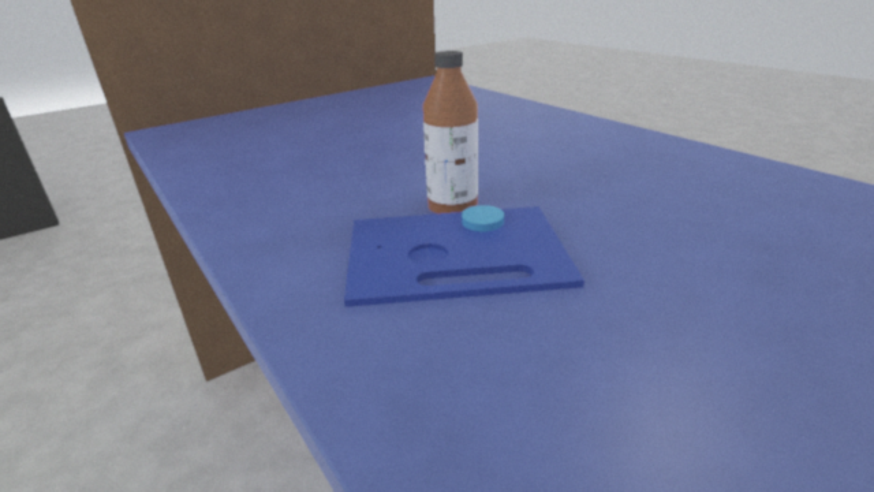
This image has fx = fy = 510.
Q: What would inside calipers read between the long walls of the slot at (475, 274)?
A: 24 millimetres
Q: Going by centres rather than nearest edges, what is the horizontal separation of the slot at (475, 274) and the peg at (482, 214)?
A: 109 millimetres
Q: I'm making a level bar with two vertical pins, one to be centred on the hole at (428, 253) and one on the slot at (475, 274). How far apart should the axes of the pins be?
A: 61 millimetres
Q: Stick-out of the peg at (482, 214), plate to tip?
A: 9 millimetres
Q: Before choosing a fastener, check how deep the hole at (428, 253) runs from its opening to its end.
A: 5 millimetres
